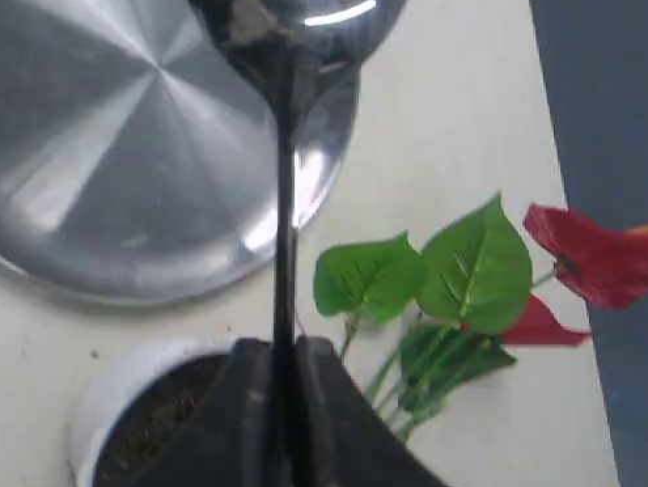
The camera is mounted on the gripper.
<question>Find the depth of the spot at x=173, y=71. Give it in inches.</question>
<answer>About 13.3 in.</answer>
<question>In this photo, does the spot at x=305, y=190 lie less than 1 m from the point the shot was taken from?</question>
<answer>yes</answer>
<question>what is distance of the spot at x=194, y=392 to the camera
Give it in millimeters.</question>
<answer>It's 288 mm away.</answer>
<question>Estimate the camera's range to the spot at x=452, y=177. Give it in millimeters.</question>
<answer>About 493 mm.</answer>
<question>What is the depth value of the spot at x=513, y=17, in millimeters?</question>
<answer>Maybe 510 mm.</answer>
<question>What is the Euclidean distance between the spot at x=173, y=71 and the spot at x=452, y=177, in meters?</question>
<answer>roughly 0.239 m</answer>
